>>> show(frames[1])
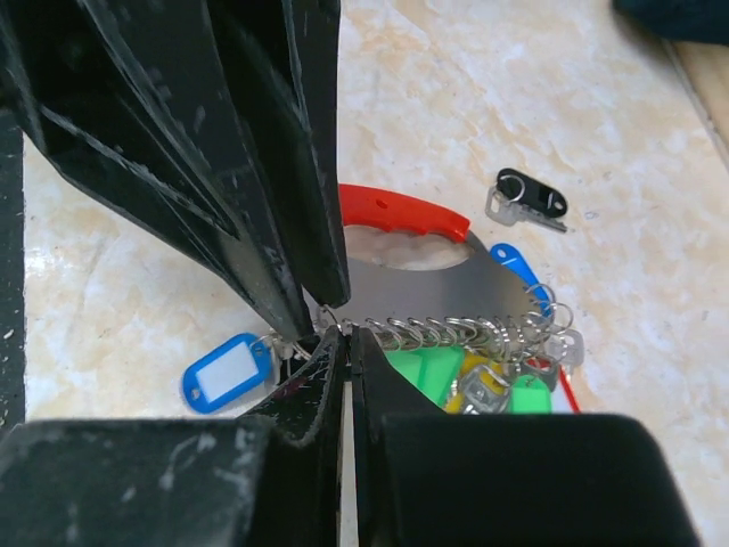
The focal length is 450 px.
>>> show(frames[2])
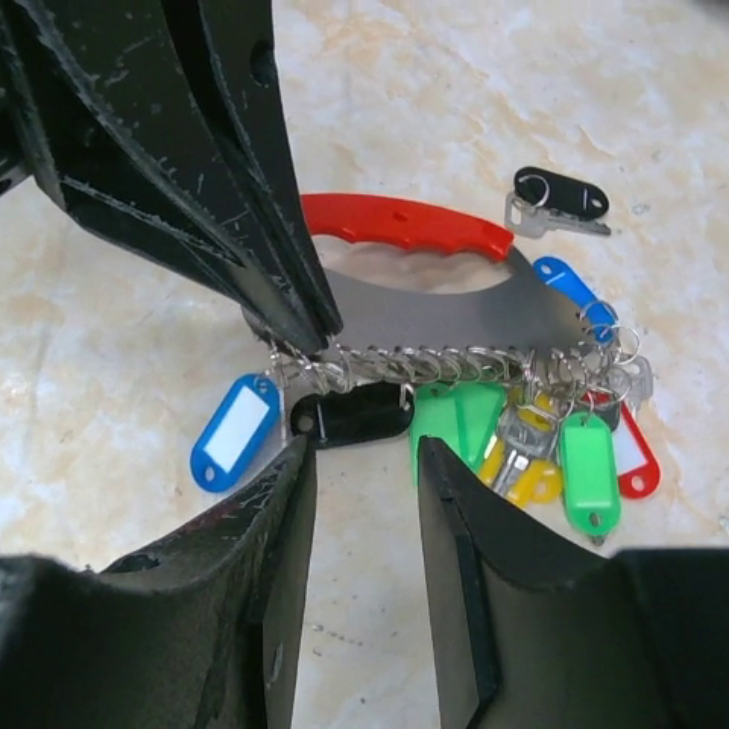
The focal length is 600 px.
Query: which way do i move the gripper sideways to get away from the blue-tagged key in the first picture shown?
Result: right
